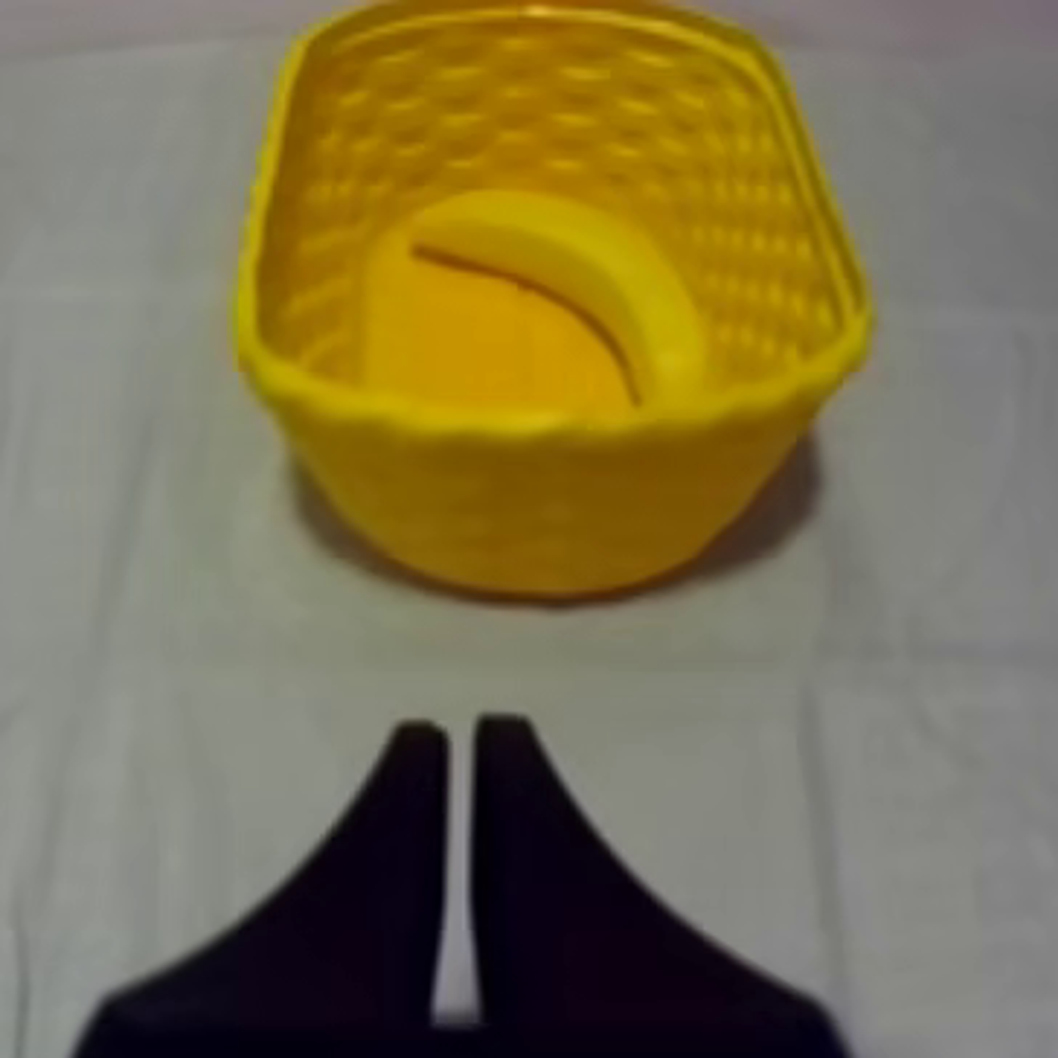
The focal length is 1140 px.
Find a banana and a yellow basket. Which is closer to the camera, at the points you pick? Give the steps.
Banana: at (585, 274), depth ~ 44.1 cm
Yellow basket: at (542, 481), depth ~ 29.2 cm
Depths: 29.2 < 44.1
Closer: yellow basket
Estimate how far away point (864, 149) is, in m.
0.502
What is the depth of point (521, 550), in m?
0.331
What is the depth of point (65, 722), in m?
0.340
